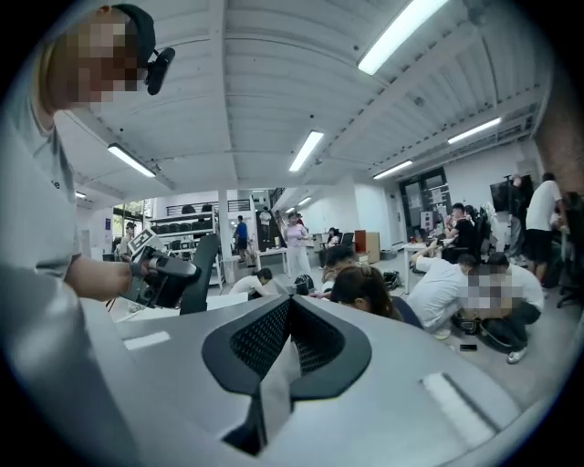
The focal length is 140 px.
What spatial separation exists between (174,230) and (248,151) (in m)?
2.677

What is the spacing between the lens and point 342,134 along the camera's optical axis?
2243 millimetres

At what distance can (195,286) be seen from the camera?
0.192 metres

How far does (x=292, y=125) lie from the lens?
6.568 ft

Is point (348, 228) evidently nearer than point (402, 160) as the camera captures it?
No

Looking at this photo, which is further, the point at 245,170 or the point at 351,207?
the point at 351,207

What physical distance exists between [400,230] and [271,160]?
479.0 cm

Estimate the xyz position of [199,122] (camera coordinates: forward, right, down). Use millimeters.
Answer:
(1545, -1392, -1596)

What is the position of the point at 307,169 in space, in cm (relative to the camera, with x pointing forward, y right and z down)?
(379.3, 46.5, -171.1)

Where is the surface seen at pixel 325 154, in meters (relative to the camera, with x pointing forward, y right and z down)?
(2.905, 0.766, -1.694)

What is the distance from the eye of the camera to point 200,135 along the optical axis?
1.817m

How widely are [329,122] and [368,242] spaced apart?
3.025 metres

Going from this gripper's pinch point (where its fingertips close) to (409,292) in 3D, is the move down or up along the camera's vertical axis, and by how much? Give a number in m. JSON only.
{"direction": "down", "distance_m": 0.971}

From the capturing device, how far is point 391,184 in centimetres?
425.6

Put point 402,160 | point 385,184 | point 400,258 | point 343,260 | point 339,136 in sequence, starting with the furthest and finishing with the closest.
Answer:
point 385,184
point 400,258
point 402,160
point 339,136
point 343,260

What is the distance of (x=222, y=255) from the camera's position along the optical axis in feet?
12.203

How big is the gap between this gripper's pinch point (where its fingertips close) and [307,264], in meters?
2.446

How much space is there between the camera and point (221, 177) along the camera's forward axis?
357.6 centimetres

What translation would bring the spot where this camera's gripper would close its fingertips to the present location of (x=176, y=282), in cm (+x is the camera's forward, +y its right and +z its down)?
(8.4, -19.3, 4.1)

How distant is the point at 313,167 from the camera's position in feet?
11.592

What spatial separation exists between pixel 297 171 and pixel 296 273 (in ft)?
9.398

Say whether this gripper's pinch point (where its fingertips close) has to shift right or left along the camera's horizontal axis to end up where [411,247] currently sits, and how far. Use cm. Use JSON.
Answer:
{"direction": "right", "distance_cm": 167.2}

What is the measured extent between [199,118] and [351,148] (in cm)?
302.2

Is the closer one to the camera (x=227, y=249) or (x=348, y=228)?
(x=227, y=249)

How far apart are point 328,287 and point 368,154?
10.951 ft

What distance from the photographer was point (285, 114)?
174.3cm

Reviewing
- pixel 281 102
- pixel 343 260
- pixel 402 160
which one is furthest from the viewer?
pixel 402 160
